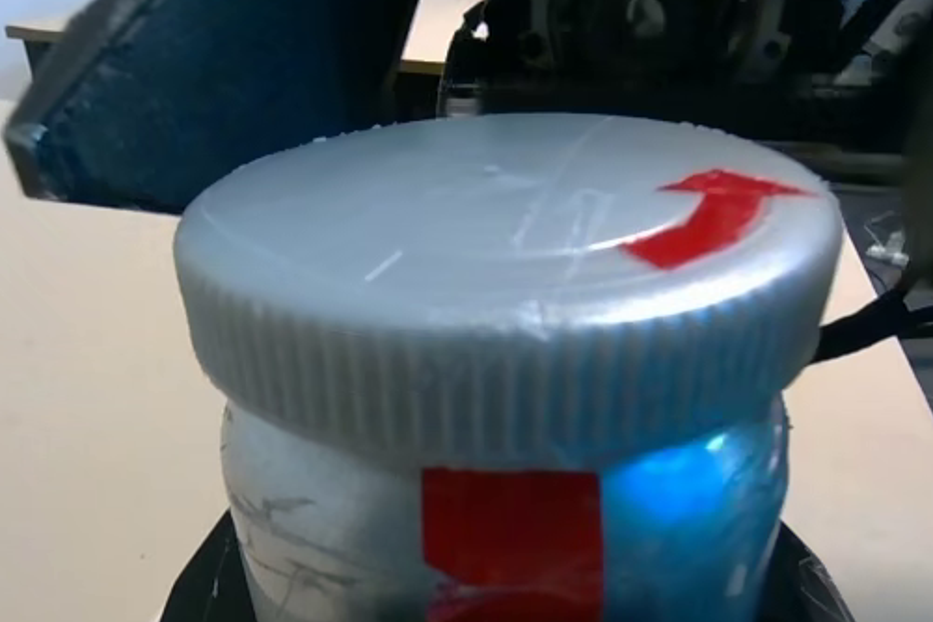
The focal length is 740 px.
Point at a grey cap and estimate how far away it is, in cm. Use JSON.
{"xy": [496, 289], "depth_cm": 5.5}
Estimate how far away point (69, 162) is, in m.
0.076
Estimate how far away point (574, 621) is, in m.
0.062
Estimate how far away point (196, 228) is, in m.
0.069
